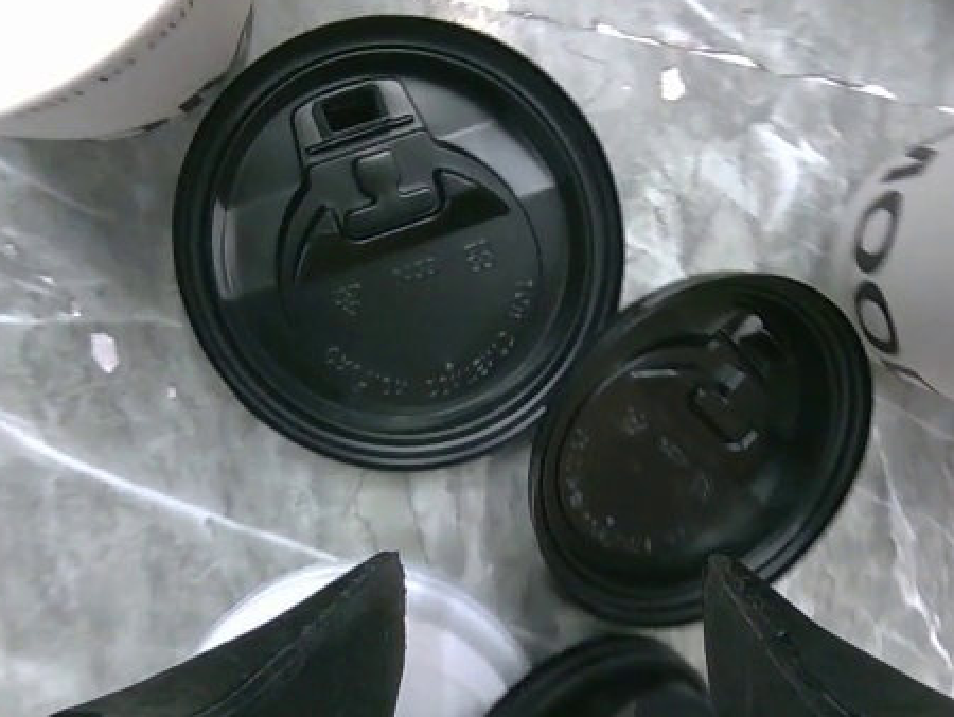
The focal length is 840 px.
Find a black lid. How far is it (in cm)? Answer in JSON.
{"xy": [399, 223], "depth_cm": 18.1}
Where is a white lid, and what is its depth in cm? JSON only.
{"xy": [465, 658], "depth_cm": 19.6}
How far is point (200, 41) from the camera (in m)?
0.115
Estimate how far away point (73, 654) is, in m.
0.193
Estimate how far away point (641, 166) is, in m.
0.201
